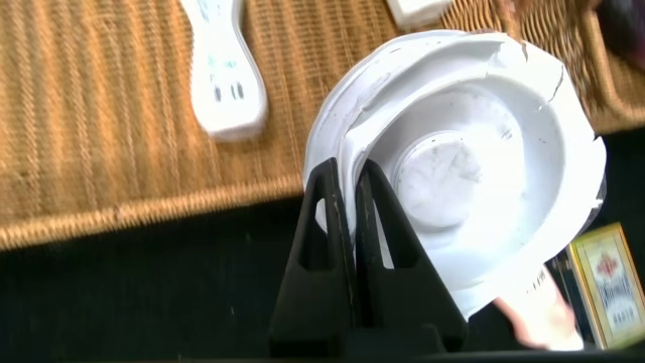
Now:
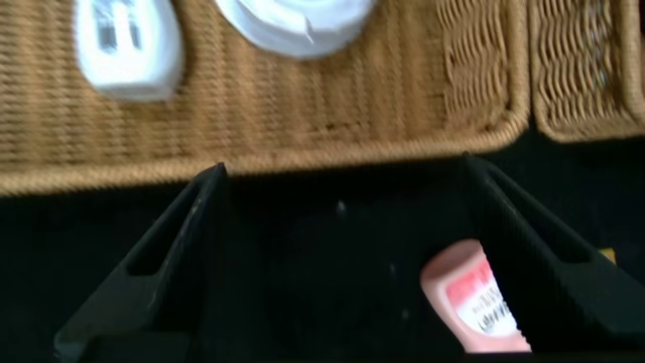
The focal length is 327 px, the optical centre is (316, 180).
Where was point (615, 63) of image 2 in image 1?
[591, 74]
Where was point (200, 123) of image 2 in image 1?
[277, 152]
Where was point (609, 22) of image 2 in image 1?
[580, 45]
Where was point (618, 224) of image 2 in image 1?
[618, 203]
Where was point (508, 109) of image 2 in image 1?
hidden
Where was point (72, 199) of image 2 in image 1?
[181, 223]
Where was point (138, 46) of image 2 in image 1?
[242, 97]
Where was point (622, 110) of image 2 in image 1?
[604, 109]
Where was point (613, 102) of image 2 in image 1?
[596, 103]
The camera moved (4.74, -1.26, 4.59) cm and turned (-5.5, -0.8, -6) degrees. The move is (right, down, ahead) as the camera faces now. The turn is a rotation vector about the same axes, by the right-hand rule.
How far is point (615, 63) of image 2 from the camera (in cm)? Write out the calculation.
Same point in image 1: (591, 74)
Lens distortion: small
Without the rotation = (591, 74) rotated by (5.5, 0.8, 6) degrees = (620, 68)
Disparity in x = 620 − 615 = 5 px, too small to triangulate
Depth ≈ 19.6 cm
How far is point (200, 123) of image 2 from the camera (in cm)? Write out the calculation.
Same point in image 1: (277, 152)
Lens distortion: small
Without the rotation = (277, 152) rotated by (5.5, 0.8, 6) degrees = (286, 116)
Disparity in x = 286 − 200 = 86 px
Pixels from centre = 286 − 316 = -30 px
Depth = (focal length × move right − pixels from centre × move ahead) / disparity = (327 × 4.74 − (-30) × 4.59) / 86 = (1549.98 − (-137.7)) / 86 = 1687.68 / 86 = 19.6 cm
